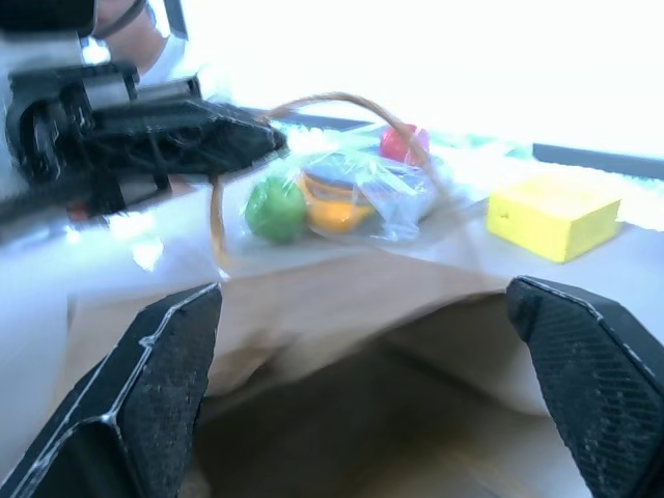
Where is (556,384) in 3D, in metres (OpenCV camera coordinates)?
(0.046, 0.027, 0.082)

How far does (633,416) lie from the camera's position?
0.200 ft

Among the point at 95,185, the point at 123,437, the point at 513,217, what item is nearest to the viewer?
the point at 123,437

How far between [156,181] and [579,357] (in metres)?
0.139

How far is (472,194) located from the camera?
412 mm

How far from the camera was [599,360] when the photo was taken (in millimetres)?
68

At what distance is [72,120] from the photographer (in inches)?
5.38

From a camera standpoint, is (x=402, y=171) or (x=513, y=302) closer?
(x=513, y=302)

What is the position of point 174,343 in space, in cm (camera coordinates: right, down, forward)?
(-2.7, 1.7, 7.3)

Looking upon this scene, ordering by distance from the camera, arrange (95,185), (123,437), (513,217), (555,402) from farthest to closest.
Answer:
(513,217)
(95,185)
(555,402)
(123,437)

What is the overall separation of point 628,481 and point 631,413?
0.011 metres

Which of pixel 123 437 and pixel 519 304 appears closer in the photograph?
pixel 123 437

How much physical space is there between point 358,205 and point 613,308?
0.331 m

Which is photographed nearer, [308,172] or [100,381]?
[100,381]

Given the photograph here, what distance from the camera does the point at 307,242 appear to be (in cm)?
42.2

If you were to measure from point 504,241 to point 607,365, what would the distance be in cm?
33.7

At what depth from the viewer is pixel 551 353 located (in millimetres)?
83

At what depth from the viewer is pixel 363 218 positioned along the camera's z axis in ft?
1.320

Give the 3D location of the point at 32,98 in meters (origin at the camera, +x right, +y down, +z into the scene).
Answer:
(-0.096, -0.049, 0.132)

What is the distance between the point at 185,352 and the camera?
0.254 ft

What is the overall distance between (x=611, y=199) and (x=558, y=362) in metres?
0.321

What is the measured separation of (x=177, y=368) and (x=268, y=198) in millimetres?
343

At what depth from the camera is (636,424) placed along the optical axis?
0.061 m
